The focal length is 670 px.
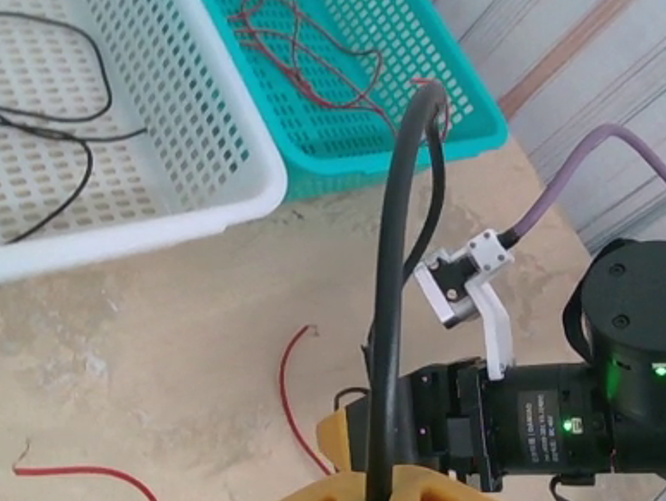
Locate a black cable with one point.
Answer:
(391, 295)

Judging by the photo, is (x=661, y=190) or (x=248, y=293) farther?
(x=661, y=190)

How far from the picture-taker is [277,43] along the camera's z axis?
678 millimetres

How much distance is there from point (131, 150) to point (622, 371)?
39.3 centimetres

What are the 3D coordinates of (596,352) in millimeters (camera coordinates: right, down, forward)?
(111, 43, 275)

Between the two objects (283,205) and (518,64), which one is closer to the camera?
(283,205)

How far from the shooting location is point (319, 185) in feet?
1.76

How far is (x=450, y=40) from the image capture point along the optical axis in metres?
0.65

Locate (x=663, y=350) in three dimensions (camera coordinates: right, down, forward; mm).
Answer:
(125, 38, 245)

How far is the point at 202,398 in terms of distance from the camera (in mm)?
456

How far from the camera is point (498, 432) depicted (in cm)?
32.8

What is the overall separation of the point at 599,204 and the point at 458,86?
0.30 m

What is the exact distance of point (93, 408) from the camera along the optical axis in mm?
419

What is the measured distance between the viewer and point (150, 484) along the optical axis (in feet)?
1.35

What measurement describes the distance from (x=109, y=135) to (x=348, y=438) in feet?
1.02

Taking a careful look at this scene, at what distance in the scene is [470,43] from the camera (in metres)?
0.92

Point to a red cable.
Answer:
(284, 400)

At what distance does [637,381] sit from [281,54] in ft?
1.67

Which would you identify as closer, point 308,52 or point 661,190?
point 308,52
